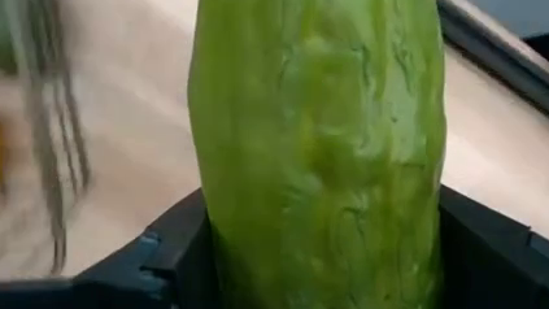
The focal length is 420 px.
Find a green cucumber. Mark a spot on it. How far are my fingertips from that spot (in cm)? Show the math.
Where the fingertips would meet: at (322, 202), depth ≈ 10.9 cm
Green cucumber: at (318, 130), depth ≈ 6.7 cm
Ahead = object depth − fingertip depth = 6.7 − 10.9 = -4.2 cm
Right of the fingertips ≈ -0.5 cm
Down from the fingertips ≈ -1.8 cm
Total distance = √(ahead² + right² + down²) = √((-4.2)² + (-0.5)² + (-1.8)²) = 4.6 cm
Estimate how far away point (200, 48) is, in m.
0.077
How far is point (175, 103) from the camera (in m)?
0.304
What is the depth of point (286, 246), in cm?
7.1
